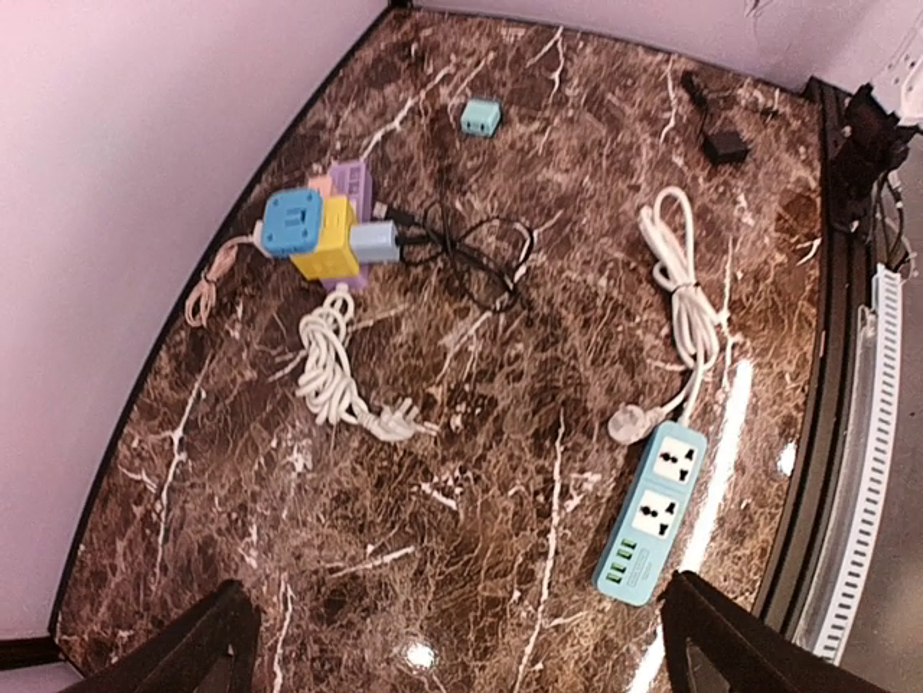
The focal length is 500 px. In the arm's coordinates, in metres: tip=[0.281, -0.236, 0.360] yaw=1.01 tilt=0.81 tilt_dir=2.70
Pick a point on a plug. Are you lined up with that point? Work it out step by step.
Plug: at (407, 419)
Where the gripper would land if lowered straight down: (507, 555)
Error right in the picture: about -0.086 m
Error up in the picture: about 0.123 m
Picture right, in the arm's axes = (cos(yaw), sin(yaw)) = (cos(1.01), sin(1.01)) = (0.532, 0.847)
Picture up, in the arm's axes = (-sin(yaw), cos(yaw)) = (-0.847, 0.532)
Move = error right * picture right + error up * picture up = -0.086 * (0.532, 0.847) + 0.123 * (-0.847, 0.532) = (-0.150, -0.007) m
Goal = tip + move = (0.281, -0.236) + (-0.150, -0.007) = (0.131, -0.243) m
Distance to move = sqrt((-0.150)^2 + (-0.007)^2) = 0.150 m
Lined up (within 0.02 m)? 0.150 >= 0.02, so no
